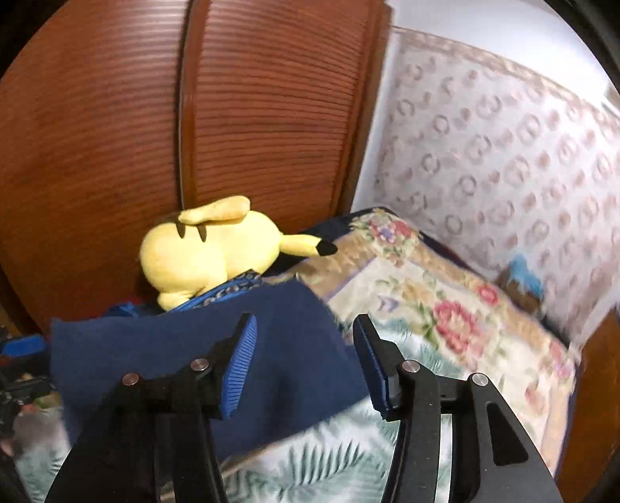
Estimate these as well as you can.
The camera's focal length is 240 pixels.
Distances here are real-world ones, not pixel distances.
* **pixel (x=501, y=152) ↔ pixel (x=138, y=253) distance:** 197.6cm
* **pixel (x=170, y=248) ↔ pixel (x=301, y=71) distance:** 65.9cm
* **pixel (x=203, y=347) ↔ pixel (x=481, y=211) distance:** 179.4cm
